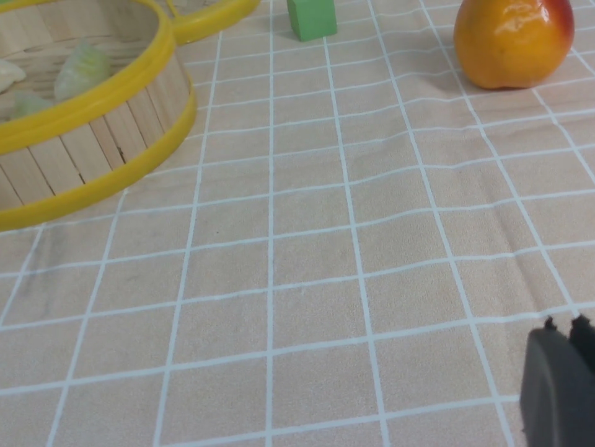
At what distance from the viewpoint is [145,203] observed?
1.207ft

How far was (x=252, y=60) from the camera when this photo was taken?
0.496 meters

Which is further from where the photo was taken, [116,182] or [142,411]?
[116,182]

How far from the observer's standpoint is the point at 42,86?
448mm

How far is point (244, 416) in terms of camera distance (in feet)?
0.803

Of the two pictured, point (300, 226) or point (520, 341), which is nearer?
point (520, 341)

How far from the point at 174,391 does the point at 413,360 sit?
0.110 metres

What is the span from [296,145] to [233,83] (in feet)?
0.367

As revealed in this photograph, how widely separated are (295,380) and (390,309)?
5.8 cm

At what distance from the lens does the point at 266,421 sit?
24.1 centimetres

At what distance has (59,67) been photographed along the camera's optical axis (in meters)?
0.469

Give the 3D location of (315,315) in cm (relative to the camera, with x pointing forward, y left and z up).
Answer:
(27.9, -0.9, -4.6)

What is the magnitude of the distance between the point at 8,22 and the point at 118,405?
37.0 cm

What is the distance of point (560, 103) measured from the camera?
37.8 centimetres

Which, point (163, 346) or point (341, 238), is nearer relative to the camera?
point (163, 346)

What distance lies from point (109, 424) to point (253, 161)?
0.192 meters

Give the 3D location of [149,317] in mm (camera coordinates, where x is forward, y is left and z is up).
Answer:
(297, 76, -49)

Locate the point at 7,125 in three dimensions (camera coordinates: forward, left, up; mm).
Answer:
(328, 160, 54)

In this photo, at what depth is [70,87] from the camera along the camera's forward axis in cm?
40.9

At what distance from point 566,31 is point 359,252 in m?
0.208

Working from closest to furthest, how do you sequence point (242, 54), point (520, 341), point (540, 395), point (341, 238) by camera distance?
point (540, 395) → point (520, 341) → point (341, 238) → point (242, 54)

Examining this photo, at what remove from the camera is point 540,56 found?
0.364m

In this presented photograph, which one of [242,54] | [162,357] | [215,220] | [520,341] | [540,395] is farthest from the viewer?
[242,54]
